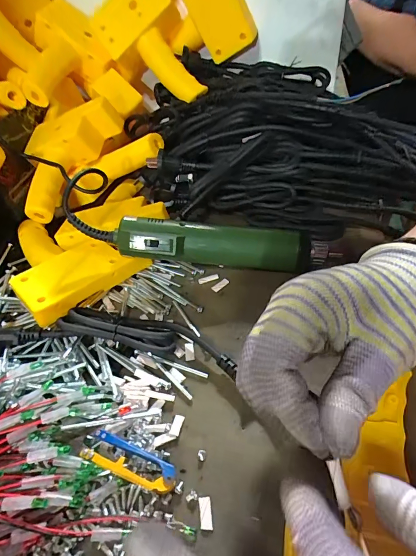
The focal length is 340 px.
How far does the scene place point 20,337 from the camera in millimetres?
294

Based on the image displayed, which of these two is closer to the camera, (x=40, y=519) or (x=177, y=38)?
(x=40, y=519)

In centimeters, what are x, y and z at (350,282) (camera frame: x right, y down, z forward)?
(7.2, 0.2, 17.2)

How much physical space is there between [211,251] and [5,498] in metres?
0.238

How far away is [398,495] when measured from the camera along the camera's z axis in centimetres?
14.2

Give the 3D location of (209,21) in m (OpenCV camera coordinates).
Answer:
(0.002, -0.302, 0.403)

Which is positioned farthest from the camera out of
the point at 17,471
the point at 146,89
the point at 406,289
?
the point at 146,89

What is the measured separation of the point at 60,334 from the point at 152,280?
0.104m

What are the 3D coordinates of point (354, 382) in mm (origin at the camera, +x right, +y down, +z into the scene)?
(69, 49, 161)

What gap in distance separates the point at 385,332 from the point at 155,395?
0.179m

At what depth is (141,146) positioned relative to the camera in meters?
0.409

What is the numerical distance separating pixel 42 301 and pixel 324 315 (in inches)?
9.67

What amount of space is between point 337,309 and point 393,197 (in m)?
0.311

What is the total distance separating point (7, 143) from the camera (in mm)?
414

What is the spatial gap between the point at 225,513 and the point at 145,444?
0.233 feet

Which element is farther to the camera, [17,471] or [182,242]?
[182,242]

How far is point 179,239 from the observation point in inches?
12.29

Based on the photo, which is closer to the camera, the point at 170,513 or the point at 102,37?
the point at 170,513

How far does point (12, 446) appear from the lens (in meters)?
0.231

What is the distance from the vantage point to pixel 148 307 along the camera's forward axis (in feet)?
1.108

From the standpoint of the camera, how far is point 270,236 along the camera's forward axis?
1.083ft

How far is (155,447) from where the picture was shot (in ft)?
0.810

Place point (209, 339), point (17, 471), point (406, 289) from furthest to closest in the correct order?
point (209, 339), point (17, 471), point (406, 289)
